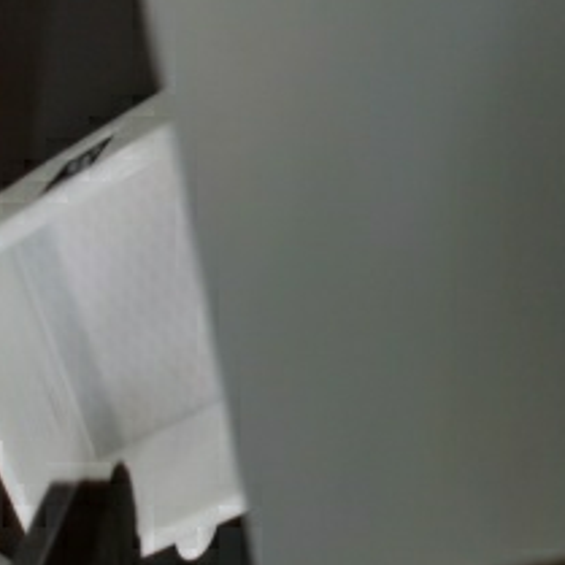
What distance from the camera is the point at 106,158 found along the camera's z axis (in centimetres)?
12.7

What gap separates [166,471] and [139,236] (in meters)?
0.056

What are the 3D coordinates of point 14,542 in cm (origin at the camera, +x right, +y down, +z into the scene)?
(-13.8, 7.5, 22.2)

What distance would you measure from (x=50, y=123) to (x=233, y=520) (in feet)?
0.426

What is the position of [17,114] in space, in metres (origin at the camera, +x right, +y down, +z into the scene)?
(-0.103, -0.037, 0.167)

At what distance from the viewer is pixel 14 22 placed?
0.159 m

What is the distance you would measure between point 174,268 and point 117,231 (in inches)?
0.93

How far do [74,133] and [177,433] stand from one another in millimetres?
82

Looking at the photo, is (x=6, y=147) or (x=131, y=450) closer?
(x=6, y=147)

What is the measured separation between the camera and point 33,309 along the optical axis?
0.592 ft

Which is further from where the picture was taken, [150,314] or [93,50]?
[150,314]

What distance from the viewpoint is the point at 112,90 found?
0.164 m

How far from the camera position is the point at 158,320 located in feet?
0.602

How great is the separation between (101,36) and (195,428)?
0.316 feet

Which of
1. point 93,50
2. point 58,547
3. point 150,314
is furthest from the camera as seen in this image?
point 150,314

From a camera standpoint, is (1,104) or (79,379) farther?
(79,379)

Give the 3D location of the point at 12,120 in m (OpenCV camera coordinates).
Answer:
(-0.105, -0.035, 0.168)

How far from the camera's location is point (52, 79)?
163 millimetres

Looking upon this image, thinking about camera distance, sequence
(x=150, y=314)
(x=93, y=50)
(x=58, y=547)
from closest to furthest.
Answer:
(x=58, y=547), (x=93, y=50), (x=150, y=314)

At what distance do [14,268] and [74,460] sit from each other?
0.052 metres

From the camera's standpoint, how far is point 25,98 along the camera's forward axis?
0.544 feet

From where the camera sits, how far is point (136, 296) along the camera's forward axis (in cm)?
18.1

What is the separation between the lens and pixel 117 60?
16.1 cm
